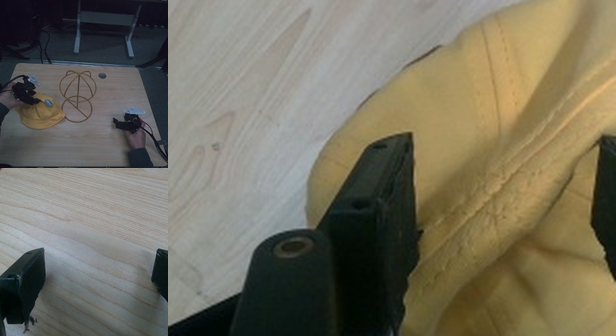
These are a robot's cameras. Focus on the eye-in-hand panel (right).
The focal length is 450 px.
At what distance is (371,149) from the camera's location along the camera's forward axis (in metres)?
0.100

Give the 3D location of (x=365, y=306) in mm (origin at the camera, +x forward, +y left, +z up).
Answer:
(79, 4, -24)

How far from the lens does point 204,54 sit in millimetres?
276

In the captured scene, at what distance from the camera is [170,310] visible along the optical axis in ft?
0.866

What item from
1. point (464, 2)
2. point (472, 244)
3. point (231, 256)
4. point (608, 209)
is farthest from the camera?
point (231, 256)

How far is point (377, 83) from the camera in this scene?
246 millimetres

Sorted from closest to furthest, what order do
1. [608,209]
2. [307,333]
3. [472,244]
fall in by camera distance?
[307,333] → [608,209] → [472,244]

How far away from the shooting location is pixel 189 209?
26.8cm

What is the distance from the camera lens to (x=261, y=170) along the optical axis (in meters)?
0.259

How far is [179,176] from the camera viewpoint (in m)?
0.272

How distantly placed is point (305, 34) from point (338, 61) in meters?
0.026

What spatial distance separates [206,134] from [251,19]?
71 millimetres

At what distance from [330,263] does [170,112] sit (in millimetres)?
242

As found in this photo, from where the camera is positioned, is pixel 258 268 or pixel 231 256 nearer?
pixel 258 268

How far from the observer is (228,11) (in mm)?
275

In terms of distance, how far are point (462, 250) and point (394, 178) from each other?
0.148ft

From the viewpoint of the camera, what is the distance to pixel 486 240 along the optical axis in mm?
124

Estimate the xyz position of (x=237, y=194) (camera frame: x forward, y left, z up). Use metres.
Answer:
(0.261, 0.082, -0.014)

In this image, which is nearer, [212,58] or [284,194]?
[284,194]

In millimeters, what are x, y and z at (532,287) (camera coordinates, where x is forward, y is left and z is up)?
(134, -43, -37)

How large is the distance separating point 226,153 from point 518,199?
0.190m

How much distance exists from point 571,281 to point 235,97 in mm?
212

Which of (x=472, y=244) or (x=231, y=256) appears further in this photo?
(x=231, y=256)
